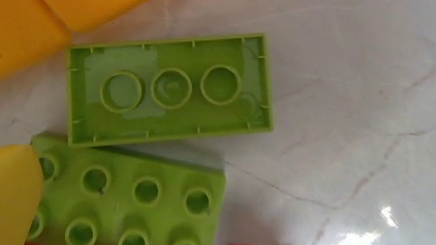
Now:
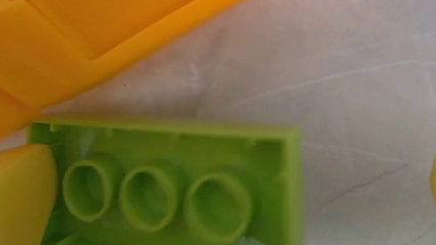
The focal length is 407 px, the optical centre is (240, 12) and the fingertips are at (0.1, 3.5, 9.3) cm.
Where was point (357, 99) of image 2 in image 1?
[286, 33]
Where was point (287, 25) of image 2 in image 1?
out of view
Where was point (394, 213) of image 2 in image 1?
[311, 114]
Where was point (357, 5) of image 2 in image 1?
out of view
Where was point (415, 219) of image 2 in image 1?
[325, 118]
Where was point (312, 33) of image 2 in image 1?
out of view
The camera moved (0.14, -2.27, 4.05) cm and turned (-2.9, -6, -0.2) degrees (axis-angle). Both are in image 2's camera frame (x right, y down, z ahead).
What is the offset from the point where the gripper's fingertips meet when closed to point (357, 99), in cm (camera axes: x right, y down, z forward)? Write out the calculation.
In image 1: (286, 33)
Lens distortion: small
Without the rotation = (286, 33) rotated by (2.9, 6, 0.2) degrees = (330, 13)
Parallax in y = 13 - 99 = -86 px
Pixels from centre = 13 - 12 = 1 px
Depth = (focal length · move down - pixels from centre · move ahead) / parallax = (407 · (-2.27) - 1 · 4.05) / (-86) = (-923.89 - 4.05) / (-86) = -927.94 / (-86) = 10.8 cm
Right of the camera = (x - centre x) · depth / focal length = (357 - 240) · 10.8 / 407 = 3.1 cm
Down from the camera = (y - centre y) · depth / focal length = (99 - 12) · 10.8 / 407 = 2.3 cm
Offset = (right, down, depth) - fingertips = (3.1, 2.3, 10.8) - (0.1, 3.5, 9.3) = (3.0, -1.2, 1.5) cm
If I closed now, would that point be between the fingertips? no
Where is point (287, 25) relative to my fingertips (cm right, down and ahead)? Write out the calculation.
In image 1: out of view, so can't triangulate
Depth ≈ 10.8 cm
Right of the camera = (x - centre x) · depth / focal length = (287 - 240) · 10.8 / 407 = 1.2 cm
Down from the camera = (y - centre y) · depth / focal length = (25 - 12) · 10.8 / 407 = 0.3 cm
Offset = (right, down, depth) - fingertips = (1.2, 0.3, 10.8) - (0.1, 3.5, 9.3) = (1.1, -3.2, 1.5) cm
If I closed now, would that point be between the fingertips? no
